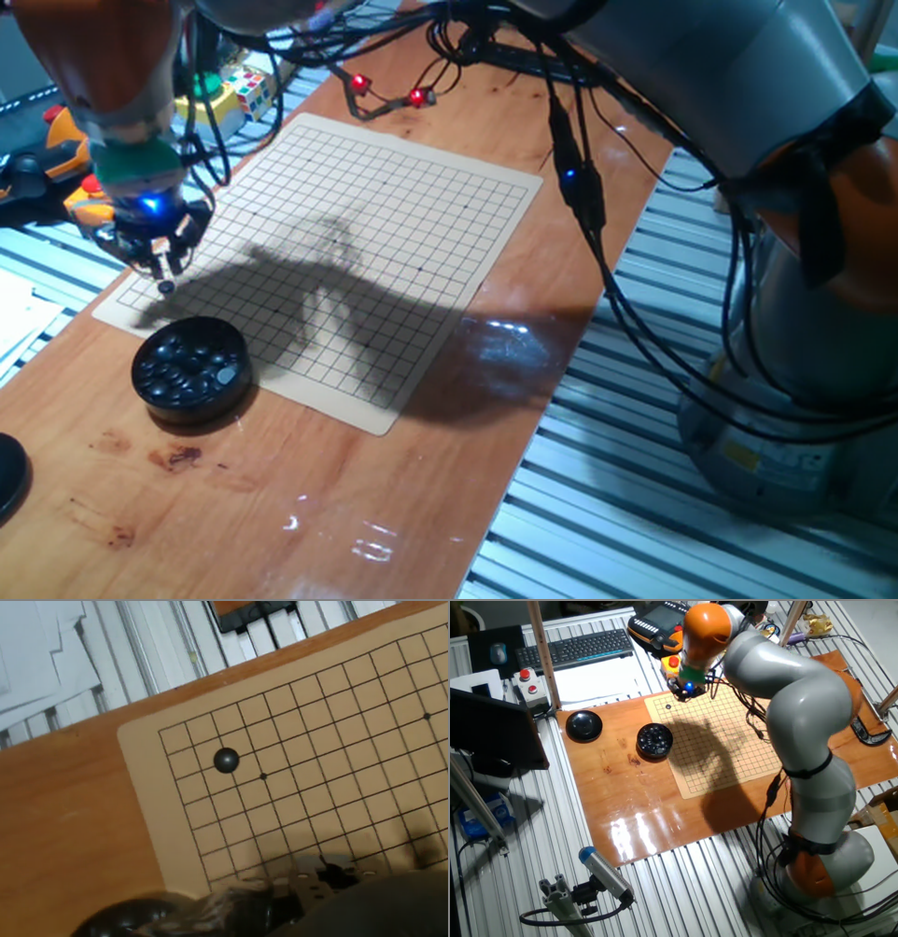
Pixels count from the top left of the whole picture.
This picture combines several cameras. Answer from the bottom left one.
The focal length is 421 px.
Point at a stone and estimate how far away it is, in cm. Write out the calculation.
Location: (225, 761)
Edge pixels: (213, 760), (239, 760)
Size in pixels = 239 - 213 = 26 px
True size ~ 2.2 cm
Depth = focal length * true size / size in pixels = 421 * 2.2 / 26 = 35.6 cm
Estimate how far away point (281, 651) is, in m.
0.364
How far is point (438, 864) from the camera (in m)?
0.342
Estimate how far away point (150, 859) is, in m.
0.351
